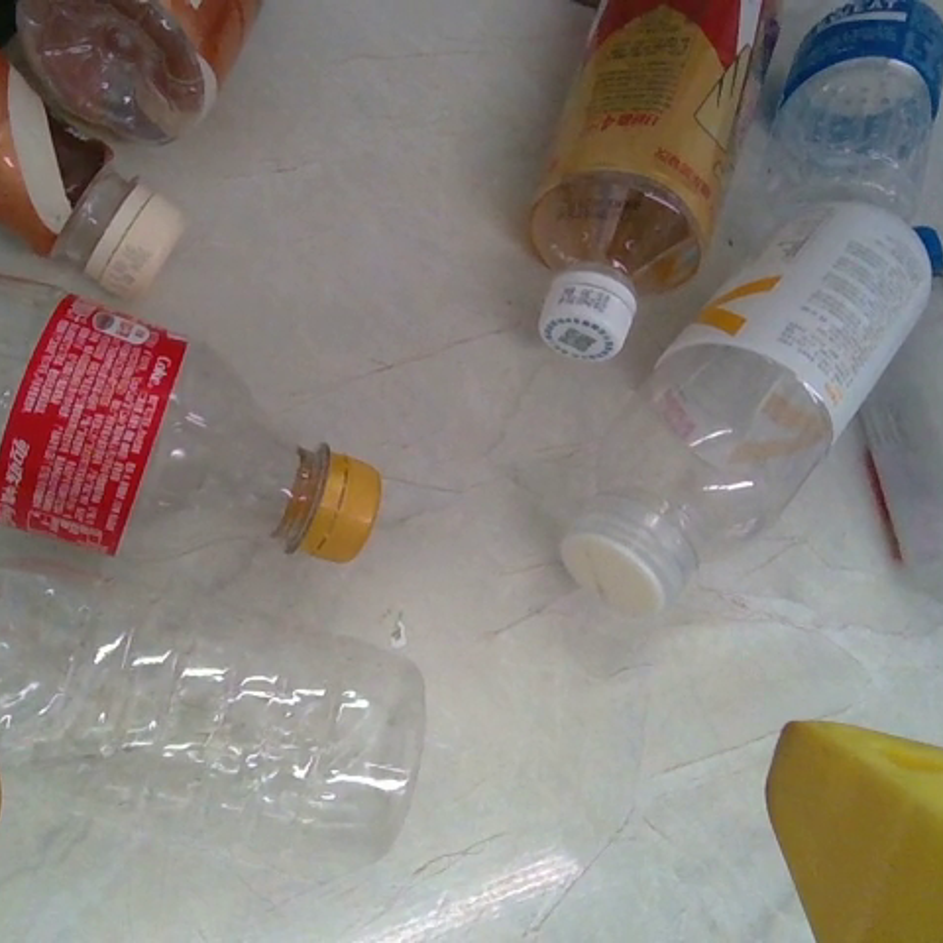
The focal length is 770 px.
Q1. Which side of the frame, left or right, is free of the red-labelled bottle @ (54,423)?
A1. right

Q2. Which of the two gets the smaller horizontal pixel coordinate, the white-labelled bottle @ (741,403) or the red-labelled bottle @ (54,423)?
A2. the red-labelled bottle

